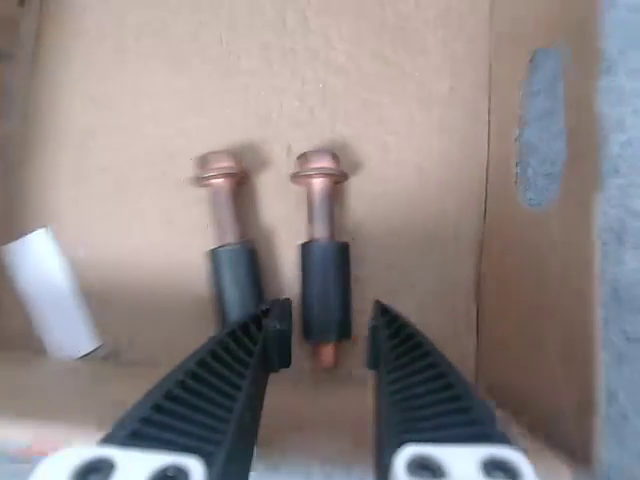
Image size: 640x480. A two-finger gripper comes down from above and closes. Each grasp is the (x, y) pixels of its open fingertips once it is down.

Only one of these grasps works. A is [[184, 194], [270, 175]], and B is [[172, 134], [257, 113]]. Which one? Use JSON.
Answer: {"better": "A", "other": "misses"}

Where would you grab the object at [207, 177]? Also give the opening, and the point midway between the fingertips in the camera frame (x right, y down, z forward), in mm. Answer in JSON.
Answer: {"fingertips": [[186, 242], [286, 227]], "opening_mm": 38, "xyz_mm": [-35, -2, 169]}

